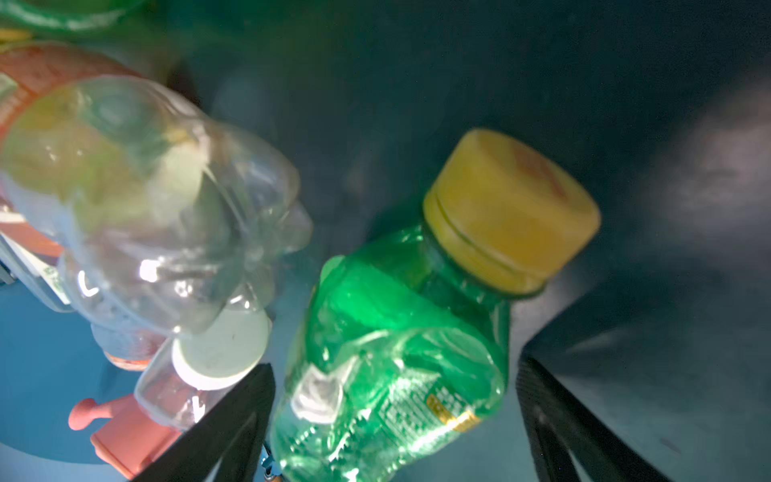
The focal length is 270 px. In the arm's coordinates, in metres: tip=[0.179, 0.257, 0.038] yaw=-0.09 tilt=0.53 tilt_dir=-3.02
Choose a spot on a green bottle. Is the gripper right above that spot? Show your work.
Green bottle: pixel (397, 375)
Where the gripper would land: (383, 375)
Offset right in the picture ≈ 0.008 m
Offset up in the picture ≈ 0.018 m
Picture right, in the arm's axes = (cos(yaw), sin(yaw)) = (cos(-0.09), sin(-0.09)) = (0.996, -0.090)
Picture up, in the arm's axes = (-sin(yaw), cos(yaw)) = (0.090, 0.996)
Move = offset right × picture right + offset up × picture up = 0.008 × (0.996, -0.090) + 0.018 × (0.090, 0.996) = (0.010, 0.017) m
New position = tip + move = (0.179, 0.257) + (0.010, 0.017) = (0.189, 0.274) m
Distance to move = √(0.010² + 0.017²) = 0.01972 m
Lined up (within 0.02 m)? 0.01972 < 0.02, so yes
